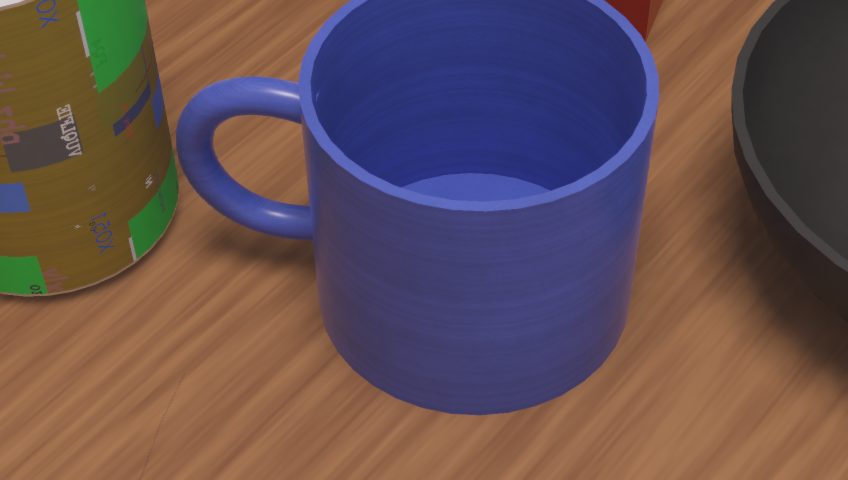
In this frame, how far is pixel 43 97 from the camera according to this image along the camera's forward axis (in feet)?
1.238

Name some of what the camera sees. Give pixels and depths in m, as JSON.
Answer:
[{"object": "mug", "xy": [463, 135], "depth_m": 0.447}]

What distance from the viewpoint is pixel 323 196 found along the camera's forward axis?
37.4cm

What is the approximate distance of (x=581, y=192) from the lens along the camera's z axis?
0.350 m

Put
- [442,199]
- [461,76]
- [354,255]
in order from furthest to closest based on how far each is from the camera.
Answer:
[461,76], [354,255], [442,199]

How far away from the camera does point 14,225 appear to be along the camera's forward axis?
1.334ft

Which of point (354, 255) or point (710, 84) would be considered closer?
point (354, 255)

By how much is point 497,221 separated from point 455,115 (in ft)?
0.319

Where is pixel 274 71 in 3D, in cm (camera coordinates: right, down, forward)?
(-4.8, -5.4, 49.5)

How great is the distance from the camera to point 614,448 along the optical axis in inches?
15.68

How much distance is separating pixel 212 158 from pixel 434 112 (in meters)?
0.067

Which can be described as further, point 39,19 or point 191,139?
point 191,139

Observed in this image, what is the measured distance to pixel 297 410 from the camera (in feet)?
1.336

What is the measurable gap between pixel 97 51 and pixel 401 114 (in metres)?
0.092

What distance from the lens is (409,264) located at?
365 millimetres

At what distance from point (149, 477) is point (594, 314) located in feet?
0.398

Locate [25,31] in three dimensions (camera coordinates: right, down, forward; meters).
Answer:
(-0.094, -0.049, 0.361)

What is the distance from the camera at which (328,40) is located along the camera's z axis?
1.271 ft
